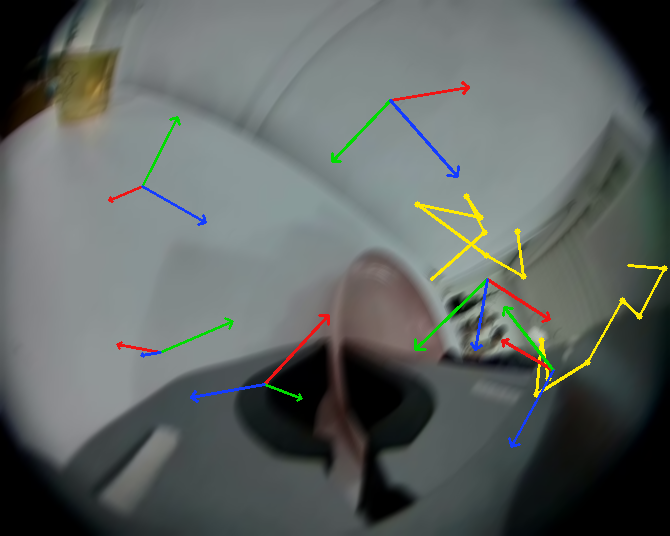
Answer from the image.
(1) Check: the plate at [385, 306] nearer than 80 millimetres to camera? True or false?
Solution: false
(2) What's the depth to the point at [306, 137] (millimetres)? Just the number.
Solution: 247
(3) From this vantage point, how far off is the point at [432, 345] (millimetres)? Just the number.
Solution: 191
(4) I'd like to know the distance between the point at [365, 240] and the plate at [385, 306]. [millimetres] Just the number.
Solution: 143
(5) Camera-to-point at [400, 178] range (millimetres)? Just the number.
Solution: 354
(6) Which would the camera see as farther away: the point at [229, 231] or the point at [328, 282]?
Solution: point at [328, 282]
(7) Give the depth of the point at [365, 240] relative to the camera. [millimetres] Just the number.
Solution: 293
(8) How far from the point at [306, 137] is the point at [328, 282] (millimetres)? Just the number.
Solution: 273
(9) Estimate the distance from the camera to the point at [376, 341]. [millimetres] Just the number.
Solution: 153
